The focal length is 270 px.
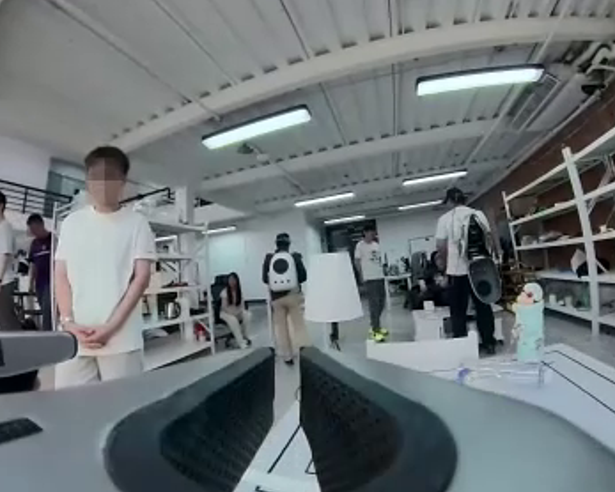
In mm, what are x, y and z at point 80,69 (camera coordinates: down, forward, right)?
(-1464, 1525, -1922)

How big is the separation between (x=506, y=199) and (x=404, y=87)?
2.854 m

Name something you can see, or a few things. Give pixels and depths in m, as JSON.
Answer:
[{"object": "green bottle", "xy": [529, 321], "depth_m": 0.606}]

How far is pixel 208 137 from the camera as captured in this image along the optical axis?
2507 mm

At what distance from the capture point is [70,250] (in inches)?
35.24

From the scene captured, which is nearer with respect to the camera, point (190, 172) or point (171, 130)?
point (171, 130)

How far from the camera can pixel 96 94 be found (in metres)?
1.876

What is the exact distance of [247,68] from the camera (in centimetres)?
201.2

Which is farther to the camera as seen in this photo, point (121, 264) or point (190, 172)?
point (190, 172)

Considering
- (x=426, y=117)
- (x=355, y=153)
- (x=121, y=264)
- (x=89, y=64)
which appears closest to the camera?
(x=121, y=264)

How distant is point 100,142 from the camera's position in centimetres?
265.9

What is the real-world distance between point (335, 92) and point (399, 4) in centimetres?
115.7

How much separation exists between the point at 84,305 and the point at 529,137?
5766mm

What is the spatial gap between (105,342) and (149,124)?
2.589 metres

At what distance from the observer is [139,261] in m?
1.042

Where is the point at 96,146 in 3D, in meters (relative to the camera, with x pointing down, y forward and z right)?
(-1.201, 2.611, -2.619)

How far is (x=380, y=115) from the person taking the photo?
3096 mm

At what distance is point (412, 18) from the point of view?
1.596 meters
